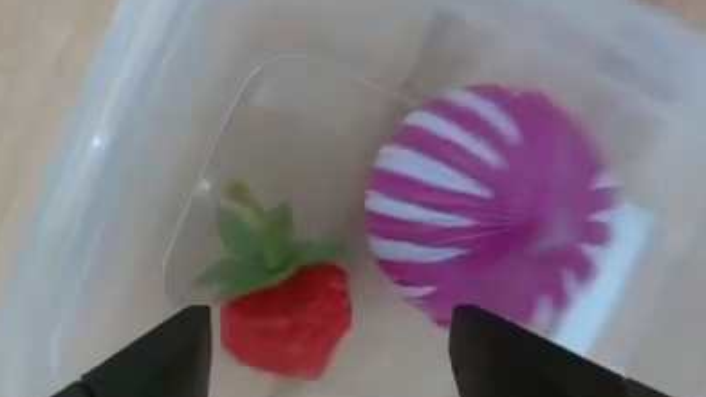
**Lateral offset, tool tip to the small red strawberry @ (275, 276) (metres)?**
Best guess: 0.012 metres left.

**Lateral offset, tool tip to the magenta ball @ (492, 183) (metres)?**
Best guess: 0.036 metres right.

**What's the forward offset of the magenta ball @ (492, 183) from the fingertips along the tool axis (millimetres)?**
30 millimetres from the fingertips.

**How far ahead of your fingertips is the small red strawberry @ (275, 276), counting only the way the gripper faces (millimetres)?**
Something like 37 millimetres.

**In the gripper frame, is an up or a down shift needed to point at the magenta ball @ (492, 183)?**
Move up.

